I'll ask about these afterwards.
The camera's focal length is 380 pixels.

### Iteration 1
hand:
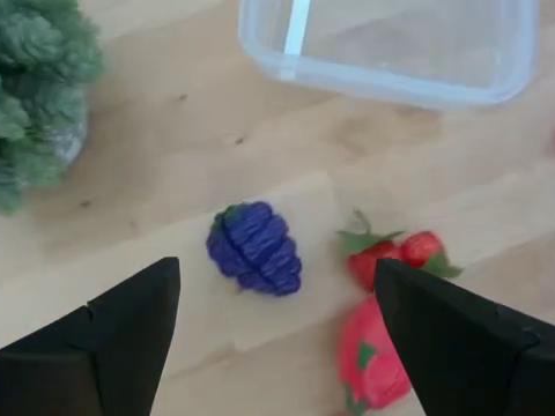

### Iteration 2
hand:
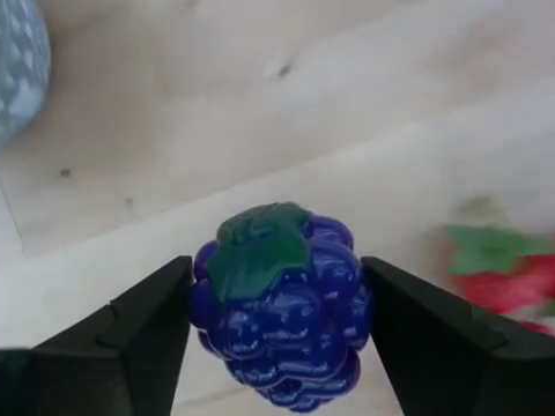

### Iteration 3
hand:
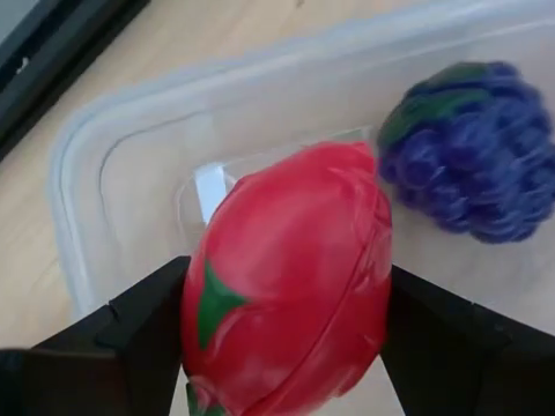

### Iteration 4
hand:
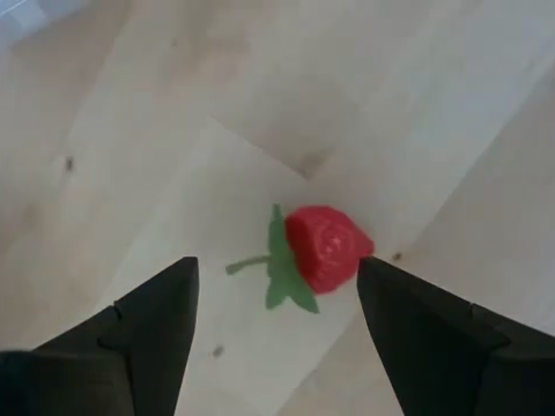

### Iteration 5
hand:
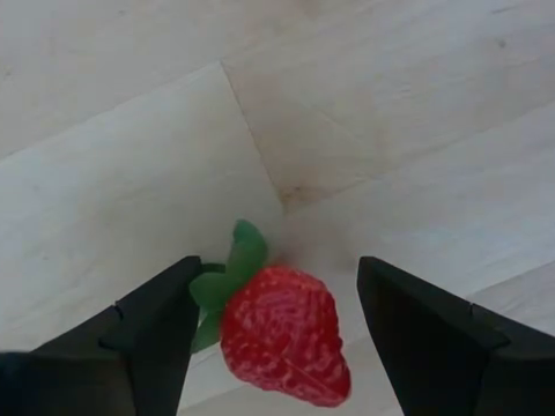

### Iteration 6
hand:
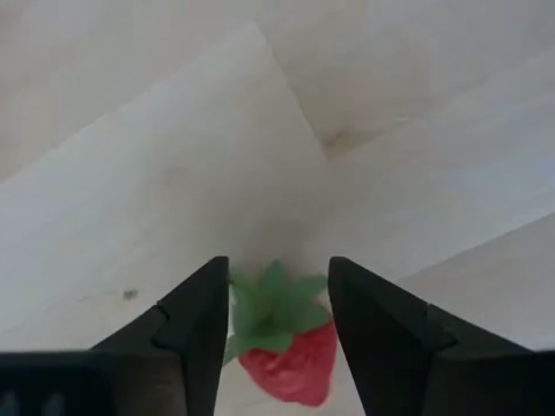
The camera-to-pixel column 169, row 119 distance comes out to 11.4 centimeters.
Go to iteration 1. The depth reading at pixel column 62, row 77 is 16.3 centimeters.
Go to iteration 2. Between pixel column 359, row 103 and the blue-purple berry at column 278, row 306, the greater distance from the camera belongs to pixel column 359, row 103.
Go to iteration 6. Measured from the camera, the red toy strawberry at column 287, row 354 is 12.2 centimeters away.
